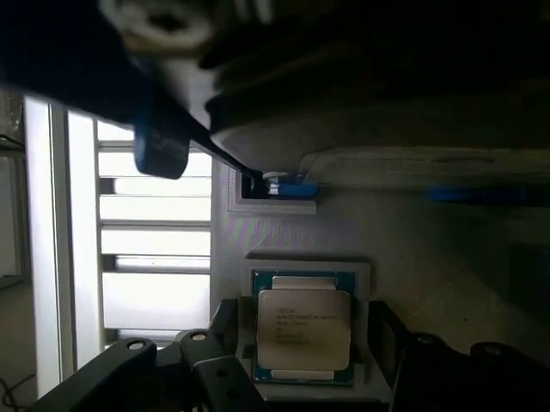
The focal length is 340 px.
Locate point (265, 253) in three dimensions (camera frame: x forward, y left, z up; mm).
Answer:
(162, 4, -21)

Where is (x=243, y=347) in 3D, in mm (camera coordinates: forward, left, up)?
(164, 15, -67)

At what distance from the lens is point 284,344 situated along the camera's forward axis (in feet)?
0.500

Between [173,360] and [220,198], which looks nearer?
[173,360]

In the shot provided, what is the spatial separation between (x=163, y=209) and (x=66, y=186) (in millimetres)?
54

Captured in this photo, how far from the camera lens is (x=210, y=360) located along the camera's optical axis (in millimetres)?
86

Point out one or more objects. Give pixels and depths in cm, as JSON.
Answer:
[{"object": "cpu", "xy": [304, 333], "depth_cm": 15.2}]

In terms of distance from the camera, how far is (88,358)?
180mm

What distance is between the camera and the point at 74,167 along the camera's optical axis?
0.571 ft

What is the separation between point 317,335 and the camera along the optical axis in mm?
151

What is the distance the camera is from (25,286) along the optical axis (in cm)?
104.1

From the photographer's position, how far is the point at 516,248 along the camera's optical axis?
0.159 meters

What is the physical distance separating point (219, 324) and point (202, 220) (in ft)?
0.214

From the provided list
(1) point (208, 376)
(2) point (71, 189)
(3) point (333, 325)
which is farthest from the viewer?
(2) point (71, 189)

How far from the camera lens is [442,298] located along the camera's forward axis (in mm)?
162

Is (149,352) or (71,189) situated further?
(71,189)

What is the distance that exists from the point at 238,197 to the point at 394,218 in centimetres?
7.9

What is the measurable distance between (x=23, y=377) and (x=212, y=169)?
1317 millimetres
